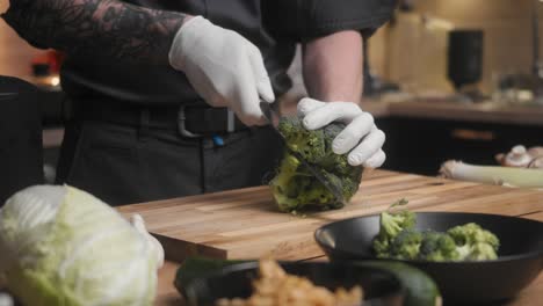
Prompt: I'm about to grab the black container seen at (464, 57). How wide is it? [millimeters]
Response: ~102 mm

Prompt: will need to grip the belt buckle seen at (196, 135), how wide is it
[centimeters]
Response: ~5.7 cm

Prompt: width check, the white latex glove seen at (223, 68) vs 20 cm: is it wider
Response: no

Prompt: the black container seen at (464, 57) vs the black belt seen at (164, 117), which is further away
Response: the black container

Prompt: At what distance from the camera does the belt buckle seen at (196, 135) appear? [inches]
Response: ~89.4 in

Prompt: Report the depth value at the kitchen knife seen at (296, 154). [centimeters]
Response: ~192.4 cm

